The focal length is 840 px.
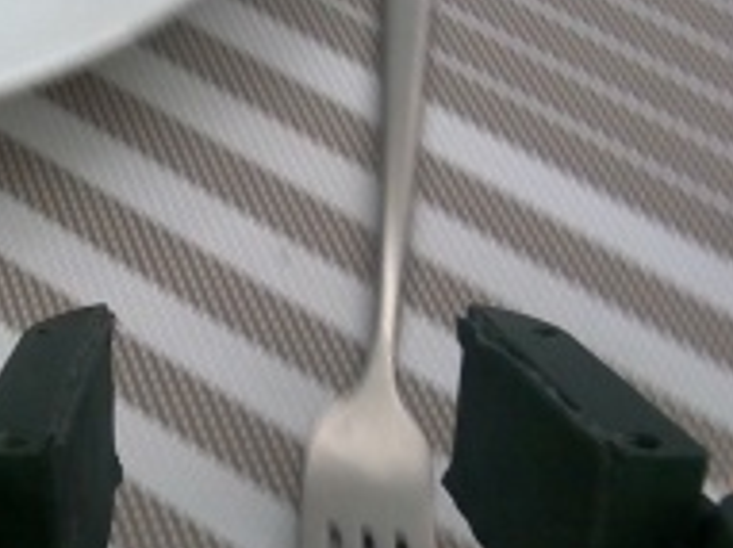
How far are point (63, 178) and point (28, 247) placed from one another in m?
0.017

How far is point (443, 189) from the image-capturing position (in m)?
0.180

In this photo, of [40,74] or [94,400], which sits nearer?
[94,400]

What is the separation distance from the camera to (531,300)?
0.173 meters

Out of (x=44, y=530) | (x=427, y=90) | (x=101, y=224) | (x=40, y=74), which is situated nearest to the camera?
(x=44, y=530)

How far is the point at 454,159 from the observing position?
0.183 m

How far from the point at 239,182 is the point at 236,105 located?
1.9 centimetres

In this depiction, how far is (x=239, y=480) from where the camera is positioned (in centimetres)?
14.7

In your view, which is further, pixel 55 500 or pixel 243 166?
pixel 243 166

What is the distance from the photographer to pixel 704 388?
0.173m

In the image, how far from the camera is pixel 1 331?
148 mm

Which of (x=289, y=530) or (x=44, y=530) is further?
(x=289, y=530)

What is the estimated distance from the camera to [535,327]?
0.099 meters

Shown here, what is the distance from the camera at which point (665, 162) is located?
0.633 feet

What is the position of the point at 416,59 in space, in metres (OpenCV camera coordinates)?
(0.010, -0.047, 0.191)

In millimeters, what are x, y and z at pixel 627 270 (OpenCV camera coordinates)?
(51, 0, 180)

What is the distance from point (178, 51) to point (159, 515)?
0.100m

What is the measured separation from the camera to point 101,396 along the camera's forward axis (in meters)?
0.087

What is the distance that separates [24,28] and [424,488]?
0.108 metres

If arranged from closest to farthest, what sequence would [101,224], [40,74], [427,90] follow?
1. [40,74]
2. [101,224]
3. [427,90]

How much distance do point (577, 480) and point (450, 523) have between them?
0.078m

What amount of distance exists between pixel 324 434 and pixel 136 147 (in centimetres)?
7.1

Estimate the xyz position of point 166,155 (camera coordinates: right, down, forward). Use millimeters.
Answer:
(-42, -25, 171)
